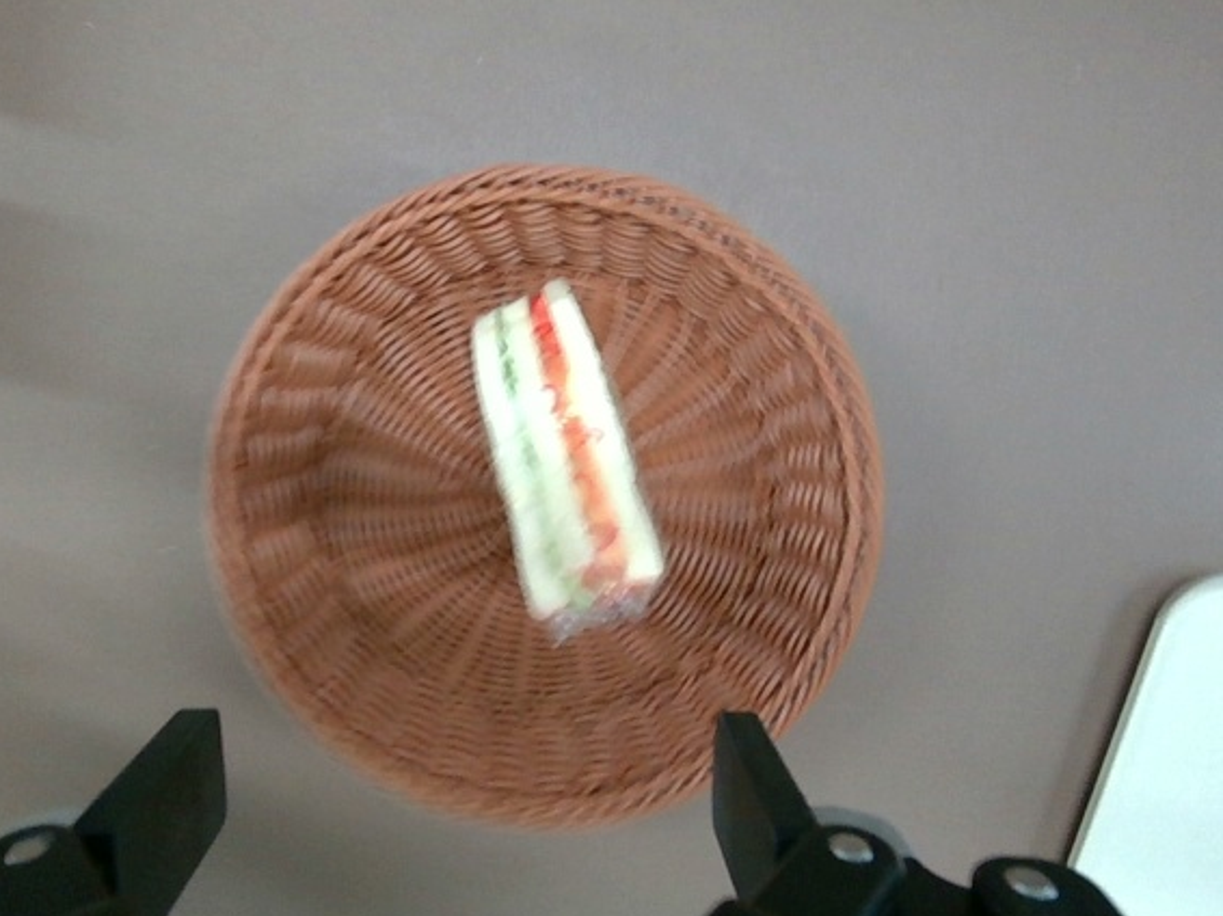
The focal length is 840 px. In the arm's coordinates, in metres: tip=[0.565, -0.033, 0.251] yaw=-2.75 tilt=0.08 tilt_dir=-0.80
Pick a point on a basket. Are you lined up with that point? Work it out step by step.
Basket: at (424, 510)
Where the gripper would land: (512, 565)
Gap right in the image: about -0.049 m
Gap up in the image: about 0.003 m
Image right, in the arm's axes = (cos(yaw), sin(yaw)) = (cos(-2.75), sin(-2.75)) = (-0.924, -0.382)
Image up, in the arm's axes = (-sin(yaw), cos(yaw)) = (0.382, -0.924)
Move = gap right * image right + gap up * image up = -0.049 * (-0.924, -0.382) + 0.003 * (0.382, -0.924) = (0.046, 0.016) m
Goal = tip + move = (0.565, -0.033) + (0.046, 0.016) = (0.611, -0.017) m
Distance to move = sqrt(0.046^2 + 0.016^2) = 0.049 m
Lined up (within 0.02 m)? 0.049 >= 0.02, so no
